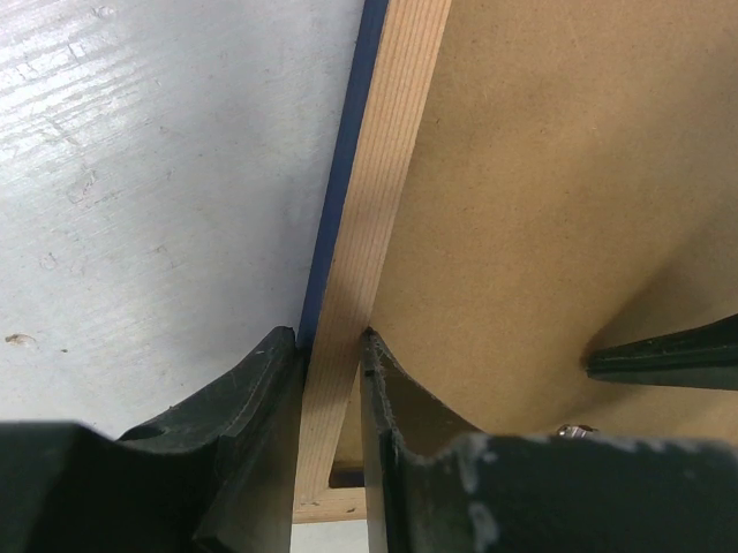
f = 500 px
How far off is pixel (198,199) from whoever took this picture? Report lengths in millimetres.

130mm

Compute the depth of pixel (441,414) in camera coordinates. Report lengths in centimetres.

8.3cm

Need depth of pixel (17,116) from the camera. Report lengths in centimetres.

10.9cm

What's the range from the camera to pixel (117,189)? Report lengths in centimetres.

12.2cm

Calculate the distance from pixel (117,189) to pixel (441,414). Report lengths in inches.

3.8in

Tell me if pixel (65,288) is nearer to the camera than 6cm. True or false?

false

